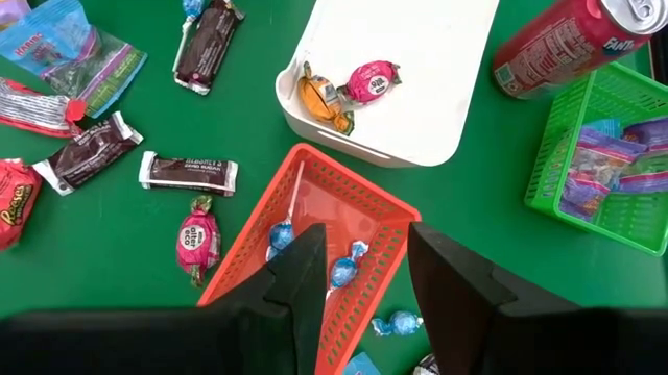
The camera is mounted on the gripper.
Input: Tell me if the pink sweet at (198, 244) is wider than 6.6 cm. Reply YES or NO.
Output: NO.
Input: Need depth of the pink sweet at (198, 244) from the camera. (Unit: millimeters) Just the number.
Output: 272
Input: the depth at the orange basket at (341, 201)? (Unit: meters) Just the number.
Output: 0.307
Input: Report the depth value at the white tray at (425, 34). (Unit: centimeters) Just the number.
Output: 33.1
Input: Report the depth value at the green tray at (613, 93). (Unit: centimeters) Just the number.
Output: 32.3
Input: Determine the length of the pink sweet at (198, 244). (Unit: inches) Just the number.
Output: 2.8
